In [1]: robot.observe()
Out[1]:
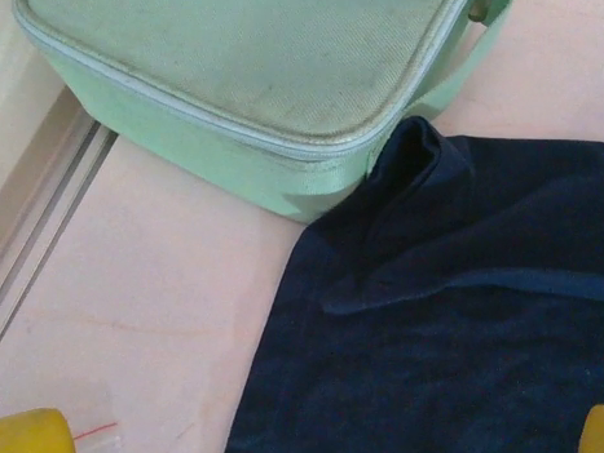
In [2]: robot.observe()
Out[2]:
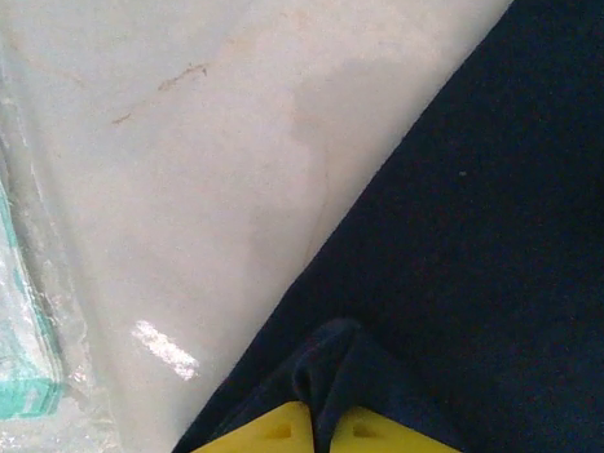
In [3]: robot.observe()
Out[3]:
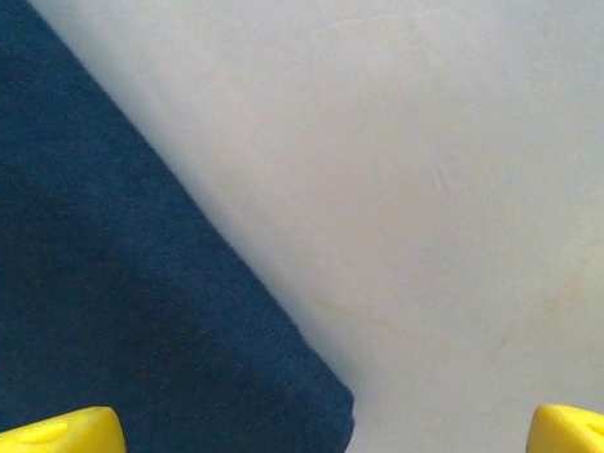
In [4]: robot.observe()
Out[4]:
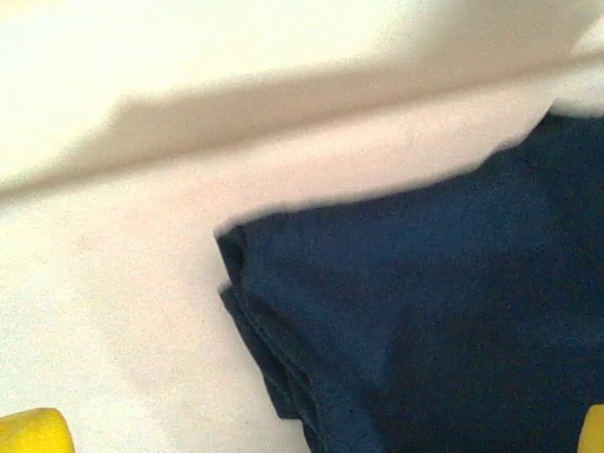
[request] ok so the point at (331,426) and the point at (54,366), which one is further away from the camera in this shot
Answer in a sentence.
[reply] Of the pair the point at (331,426) and the point at (54,366), the one farther out is the point at (54,366).
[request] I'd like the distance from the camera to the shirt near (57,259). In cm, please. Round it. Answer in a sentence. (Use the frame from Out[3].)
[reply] The camera sees the shirt near (57,259) at a depth of 14 cm.
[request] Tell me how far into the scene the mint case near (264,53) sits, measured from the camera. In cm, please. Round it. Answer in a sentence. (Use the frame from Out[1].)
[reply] As far as I can tell, the mint case near (264,53) is 26 cm from the camera.
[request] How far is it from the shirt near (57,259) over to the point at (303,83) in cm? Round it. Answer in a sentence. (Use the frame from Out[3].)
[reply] The actual distance between the shirt near (57,259) and the point at (303,83) is close to 8 cm.
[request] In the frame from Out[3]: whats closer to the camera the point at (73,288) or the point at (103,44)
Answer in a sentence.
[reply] Comparing the point at (73,288) and the point at (103,44), the smaller distance from the camera belongs to the point at (103,44).
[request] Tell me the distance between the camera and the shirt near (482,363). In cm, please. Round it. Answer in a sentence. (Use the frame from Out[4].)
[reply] The depth of the shirt near (482,363) is 23 cm.
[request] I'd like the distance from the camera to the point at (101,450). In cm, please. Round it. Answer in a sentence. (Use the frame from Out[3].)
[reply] Along the camera's viewing axis, the point at (101,450) is 9 cm out.
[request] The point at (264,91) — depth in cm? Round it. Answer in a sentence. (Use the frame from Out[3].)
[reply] The estimated depth of the point at (264,91) from the camera is 10 cm.
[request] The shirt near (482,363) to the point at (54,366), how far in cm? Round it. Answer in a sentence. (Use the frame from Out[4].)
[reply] The estimated distance from the point at (54,366) to the shirt near (482,363) is 21 cm.
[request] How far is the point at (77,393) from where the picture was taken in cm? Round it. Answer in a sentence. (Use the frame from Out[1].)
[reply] Looking through the camera, the point at (77,393) is about 29 cm away.
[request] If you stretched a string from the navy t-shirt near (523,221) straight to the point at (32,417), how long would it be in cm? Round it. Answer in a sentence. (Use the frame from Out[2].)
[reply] The real-world distance between the navy t-shirt near (523,221) and the point at (32,417) is approximately 13 cm.
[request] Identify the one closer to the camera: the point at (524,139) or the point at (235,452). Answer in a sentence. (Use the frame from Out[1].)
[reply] Between the point at (524,139) and the point at (235,452), the one closer to the camera is the point at (235,452).
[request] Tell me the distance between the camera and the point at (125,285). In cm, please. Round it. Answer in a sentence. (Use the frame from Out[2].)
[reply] The depth at the point at (125,285) is 12 cm.
